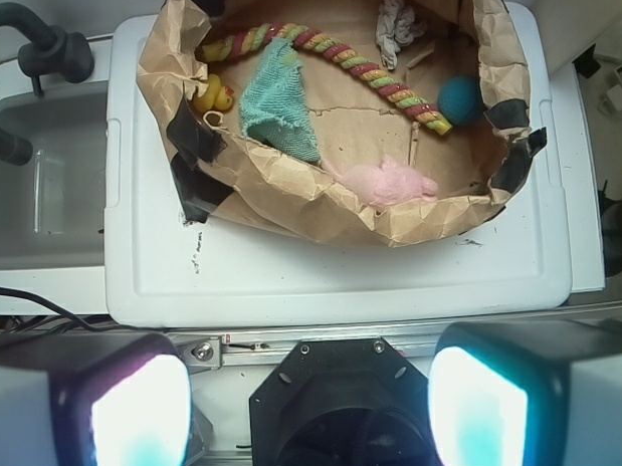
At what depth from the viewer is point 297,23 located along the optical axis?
29.7cm

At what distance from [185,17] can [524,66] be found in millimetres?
220

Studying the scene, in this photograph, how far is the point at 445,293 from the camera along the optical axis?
282 millimetres

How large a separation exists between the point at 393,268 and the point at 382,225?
0.108 m

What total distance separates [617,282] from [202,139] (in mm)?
370

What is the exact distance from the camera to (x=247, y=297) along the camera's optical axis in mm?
280

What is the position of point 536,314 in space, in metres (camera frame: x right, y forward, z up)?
(0.195, 0.281, -0.071)

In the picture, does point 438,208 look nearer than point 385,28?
Yes

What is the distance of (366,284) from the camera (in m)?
0.283

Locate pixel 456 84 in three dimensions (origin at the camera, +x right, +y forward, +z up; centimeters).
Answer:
(12.2, 27.5, 12.4)

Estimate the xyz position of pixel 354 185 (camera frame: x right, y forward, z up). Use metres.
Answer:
(0.035, 0.268, 0.038)

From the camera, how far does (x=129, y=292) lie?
0.280 m

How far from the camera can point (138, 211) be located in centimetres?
28.7

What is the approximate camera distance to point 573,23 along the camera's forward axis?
26.2 cm

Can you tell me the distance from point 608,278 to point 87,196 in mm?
483

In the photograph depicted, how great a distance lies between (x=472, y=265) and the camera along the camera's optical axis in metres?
0.285

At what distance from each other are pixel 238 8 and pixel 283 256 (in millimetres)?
218

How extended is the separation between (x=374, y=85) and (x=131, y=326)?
0.304 metres

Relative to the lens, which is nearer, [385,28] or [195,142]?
[195,142]

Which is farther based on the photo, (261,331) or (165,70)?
(261,331)

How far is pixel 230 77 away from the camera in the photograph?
29.5cm
